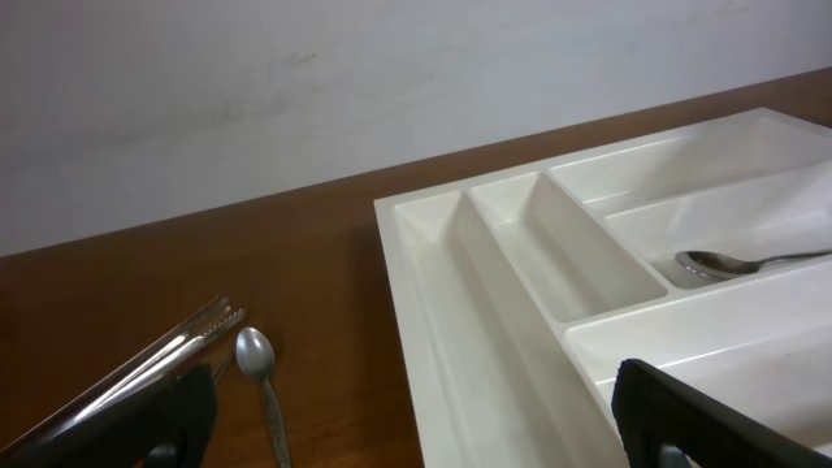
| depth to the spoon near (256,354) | 0.322 m |
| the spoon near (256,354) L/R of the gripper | Left |
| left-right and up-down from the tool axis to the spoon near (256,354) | Left: 0.123 m and down: 0.152 m |
